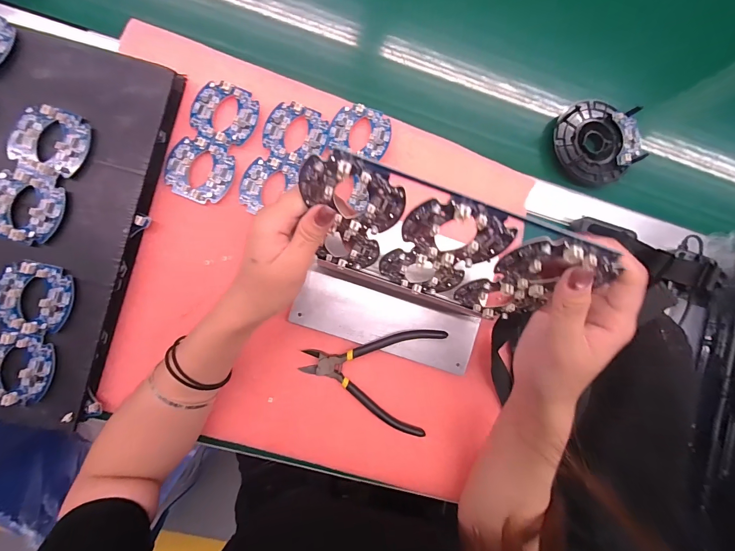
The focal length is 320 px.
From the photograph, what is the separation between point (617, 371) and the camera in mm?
357

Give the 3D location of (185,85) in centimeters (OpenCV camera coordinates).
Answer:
(-19.4, -20.2, 34.5)

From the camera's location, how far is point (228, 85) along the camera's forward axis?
342mm

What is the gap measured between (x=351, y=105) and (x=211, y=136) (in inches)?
6.03

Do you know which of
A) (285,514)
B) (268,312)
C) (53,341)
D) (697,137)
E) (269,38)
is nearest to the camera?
(268,312)

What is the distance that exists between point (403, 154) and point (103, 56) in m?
0.316

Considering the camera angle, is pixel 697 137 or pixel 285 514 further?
pixel 697 137

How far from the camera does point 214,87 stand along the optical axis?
343 millimetres

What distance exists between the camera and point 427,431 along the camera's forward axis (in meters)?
0.354

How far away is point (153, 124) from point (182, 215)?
0.091 metres

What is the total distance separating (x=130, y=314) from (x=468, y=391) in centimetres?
37.2

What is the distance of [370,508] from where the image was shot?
1.313ft

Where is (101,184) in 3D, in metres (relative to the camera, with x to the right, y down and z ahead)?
(-0.258, -0.088, 0.314)

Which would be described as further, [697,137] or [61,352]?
[697,137]

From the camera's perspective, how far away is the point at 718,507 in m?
0.321

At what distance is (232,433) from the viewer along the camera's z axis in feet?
1.096

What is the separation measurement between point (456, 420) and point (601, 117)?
0.403 metres

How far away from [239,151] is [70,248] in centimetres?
18.7

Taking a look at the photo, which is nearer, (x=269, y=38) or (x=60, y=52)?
(x=60, y=52)

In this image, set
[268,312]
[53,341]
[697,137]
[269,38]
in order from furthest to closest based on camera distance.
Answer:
[697,137], [269,38], [53,341], [268,312]

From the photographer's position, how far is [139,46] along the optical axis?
34.2 centimetres

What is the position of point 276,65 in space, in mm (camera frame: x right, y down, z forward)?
(-252, -584, 901)

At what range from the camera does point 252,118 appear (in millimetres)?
348
